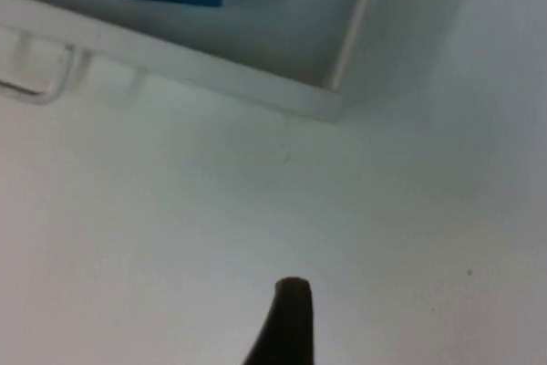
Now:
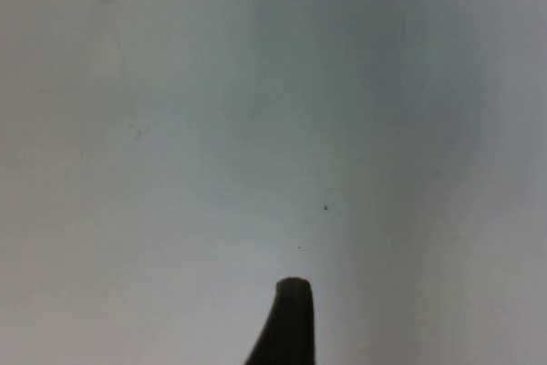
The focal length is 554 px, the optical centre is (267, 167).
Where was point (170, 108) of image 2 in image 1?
[329, 132]
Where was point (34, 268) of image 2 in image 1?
[150, 274]
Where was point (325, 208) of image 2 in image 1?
[474, 270]
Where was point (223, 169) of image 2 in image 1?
[373, 207]
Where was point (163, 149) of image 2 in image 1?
[313, 174]
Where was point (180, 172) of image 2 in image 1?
[326, 201]
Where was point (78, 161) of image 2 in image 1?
[221, 169]
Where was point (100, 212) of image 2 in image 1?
[233, 227]
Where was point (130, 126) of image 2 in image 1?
[283, 143]
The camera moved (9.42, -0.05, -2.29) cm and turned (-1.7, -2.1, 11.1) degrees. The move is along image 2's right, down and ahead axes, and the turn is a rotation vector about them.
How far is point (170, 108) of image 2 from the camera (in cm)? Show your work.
Same point in image 1: (329, 132)
Lens distortion: small
Without the rotation = (329, 132) rotated by (1.7, 2.1, -11.1) degrees = (340, 102)
Shift in x = 340 − 170 = 170 px
Pixels from centre = 340 − 267 = 73 px
Depth = (focal length × move right − pixels from centre × move ahead) ÷ shift = (554 × 9.42 − 73 × (-2.29)) ÷ 170 = (5218.68 − (-167.17)) ÷ 170 = 5385.85 ÷ 170 = 31.7 cm
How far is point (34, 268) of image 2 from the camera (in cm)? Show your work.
Same point in image 1: (150, 274)
Lens distortion: small
Without the rotation = (150, 274) rotated by (1.7, 2.1, -11.1) degrees = (192, 275)
Shift in x = 192 − 34 = 158 px
Pixels from centre = 192 − 267 = -75 px
Depth = (focal length × move right − pixels from centre × move ahead) ÷ shift = (554 × 9.42 − (-75) × (-2.29)) ÷ 158 = (5218.68 − 171.75) ÷ 158 = 5046.93 ÷ 158 = 31.9 cm
